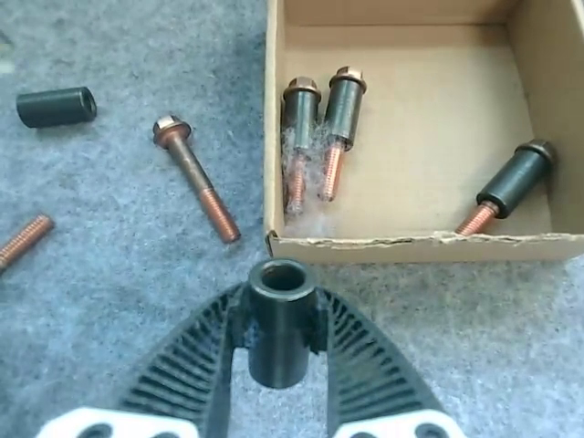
Grasp planning: width of the loose black sleeve at pixel (x=57, y=107)? Answer: roughly 1.8 cm
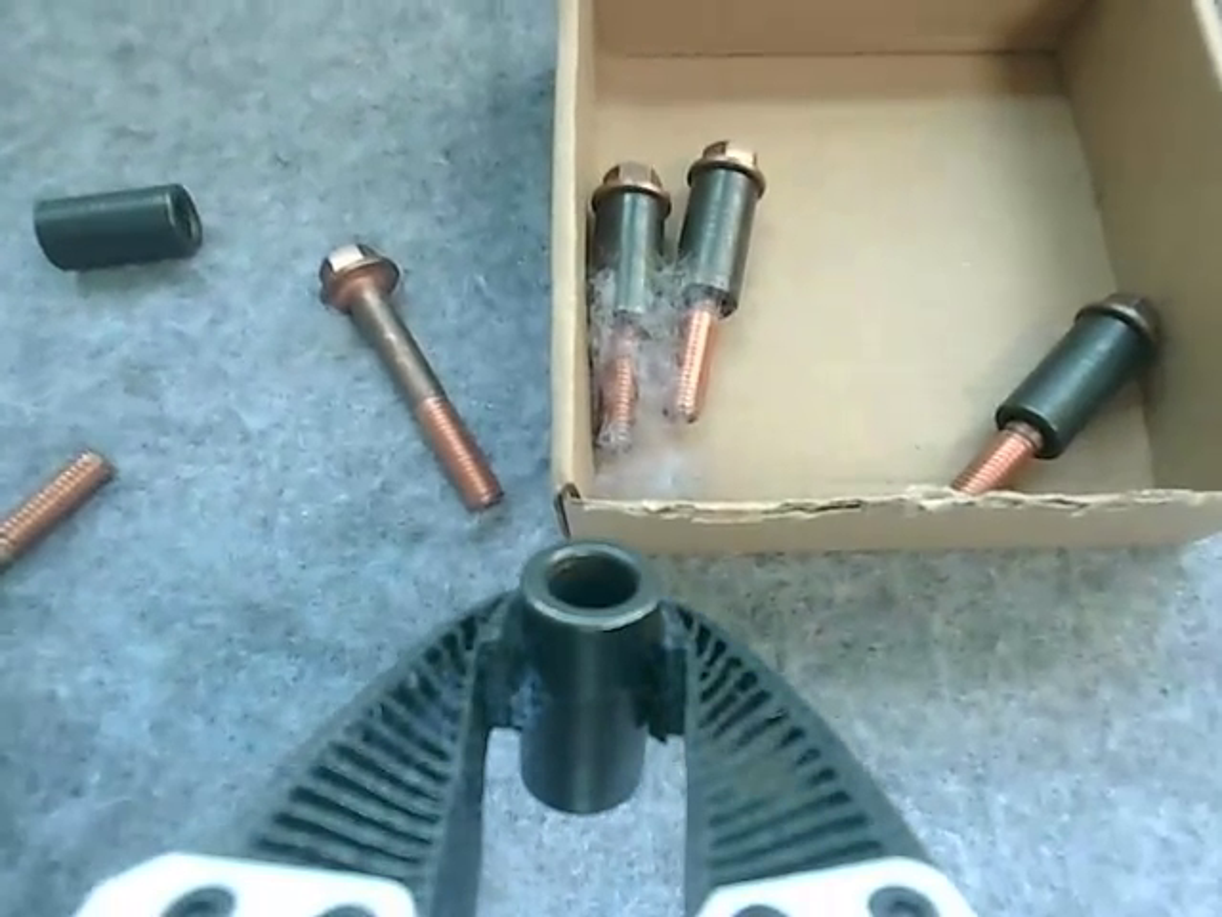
Grasp planning: width of the short black tube-shaped sleeve? Answer: roughly 1.8 cm
